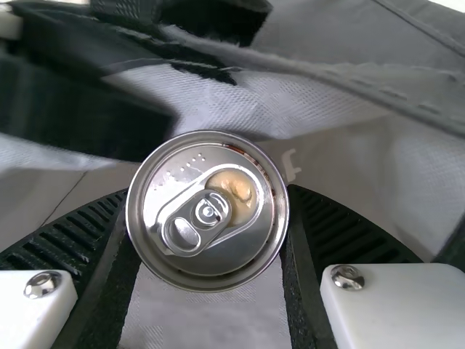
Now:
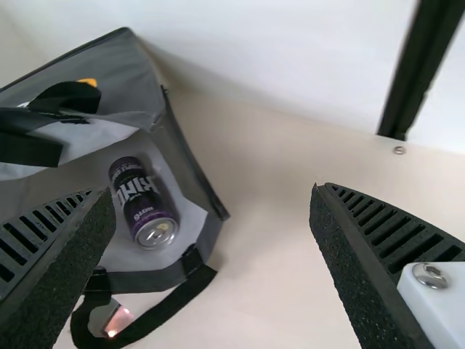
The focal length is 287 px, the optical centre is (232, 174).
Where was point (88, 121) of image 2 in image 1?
[232, 78]
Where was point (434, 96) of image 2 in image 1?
out of view
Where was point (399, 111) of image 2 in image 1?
out of view
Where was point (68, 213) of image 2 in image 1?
on the gripper
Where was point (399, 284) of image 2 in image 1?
on the gripper
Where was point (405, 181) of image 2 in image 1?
out of view
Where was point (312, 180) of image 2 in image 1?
out of view
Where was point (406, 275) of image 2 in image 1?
on the gripper
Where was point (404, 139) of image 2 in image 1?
out of view
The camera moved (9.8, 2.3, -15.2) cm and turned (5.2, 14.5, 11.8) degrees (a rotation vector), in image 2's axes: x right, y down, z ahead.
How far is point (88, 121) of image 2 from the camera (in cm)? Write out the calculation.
In image 1: (232, 78)
Lens distortion: small
With the camera's turn undone = (232, 78) rotated by (-5.2, -14.5, -11.8) degrees = (142, 112)
Disparity in x = 142 - 88 = 54 px
Pixels from centre = 142 - 232 = -90 px
Depth = (focal length × move right - pixels from centre × move ahead) / disparity = (287 × 9.8 - (-90) × (-15.2)) / 54 = (2812.6 - 1368) / 54 = 1444.6 / 54 = 26.8 cm
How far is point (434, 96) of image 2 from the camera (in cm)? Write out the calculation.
In image 1: out of view, so can't triangulate
Depth by eye ≈ 33.3 cm
